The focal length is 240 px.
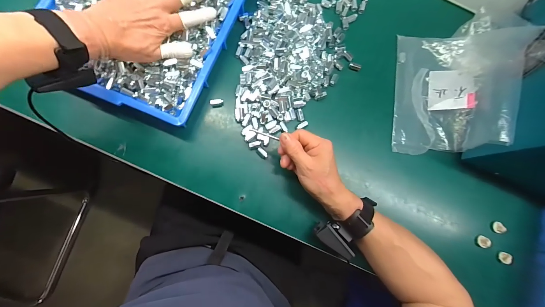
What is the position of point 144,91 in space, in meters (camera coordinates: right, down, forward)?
(-0.203, -0.098, 0.388)

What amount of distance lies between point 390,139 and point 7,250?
4.484 ft

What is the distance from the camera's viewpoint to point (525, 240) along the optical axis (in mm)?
435

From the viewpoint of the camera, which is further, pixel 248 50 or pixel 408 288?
pixel 248 50

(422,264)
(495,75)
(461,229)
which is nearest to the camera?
(422,264)

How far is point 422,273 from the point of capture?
34.9 centimetres

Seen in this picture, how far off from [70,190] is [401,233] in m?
1.22

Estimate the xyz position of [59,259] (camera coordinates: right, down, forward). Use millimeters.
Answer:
(-891, 442, 1022)

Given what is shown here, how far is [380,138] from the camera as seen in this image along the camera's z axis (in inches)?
18.09

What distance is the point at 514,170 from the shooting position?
61.1cm

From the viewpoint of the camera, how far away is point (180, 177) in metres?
0.41

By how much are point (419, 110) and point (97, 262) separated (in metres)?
1.35

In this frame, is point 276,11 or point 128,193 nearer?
point 276,11

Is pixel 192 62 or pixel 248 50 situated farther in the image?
pixel 248 50

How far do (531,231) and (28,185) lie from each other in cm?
147.0

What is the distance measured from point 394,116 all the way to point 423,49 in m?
0.16

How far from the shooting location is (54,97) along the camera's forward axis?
0.40 m

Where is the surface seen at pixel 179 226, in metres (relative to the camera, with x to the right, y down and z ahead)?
(-0.214, 0.167, 0.563)

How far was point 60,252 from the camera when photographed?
1025 mm

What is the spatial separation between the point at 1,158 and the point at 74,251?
55.4 cm

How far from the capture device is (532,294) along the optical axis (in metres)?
0.43

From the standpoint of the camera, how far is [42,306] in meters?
0.99

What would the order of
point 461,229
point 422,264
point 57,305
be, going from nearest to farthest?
point 422,264 < point 461,229 < point 57,305
